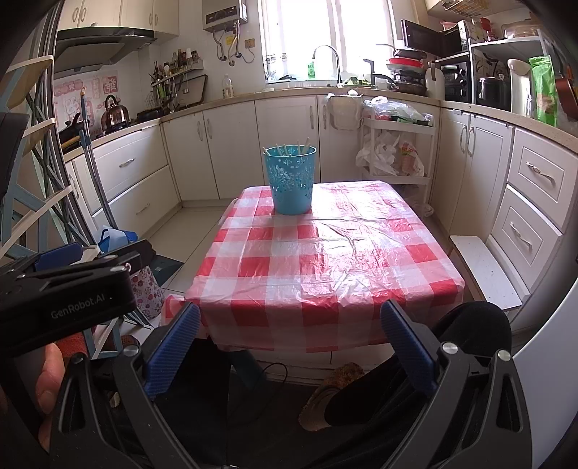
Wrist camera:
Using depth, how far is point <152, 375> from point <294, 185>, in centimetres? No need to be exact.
50 cm.

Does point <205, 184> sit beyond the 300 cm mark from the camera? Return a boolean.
False

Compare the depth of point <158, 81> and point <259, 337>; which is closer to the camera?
Point <259, 337>.

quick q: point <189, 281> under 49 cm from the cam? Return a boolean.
False

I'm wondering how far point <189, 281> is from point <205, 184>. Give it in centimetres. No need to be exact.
84 cm.

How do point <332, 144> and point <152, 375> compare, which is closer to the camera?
Point <152, 375>.

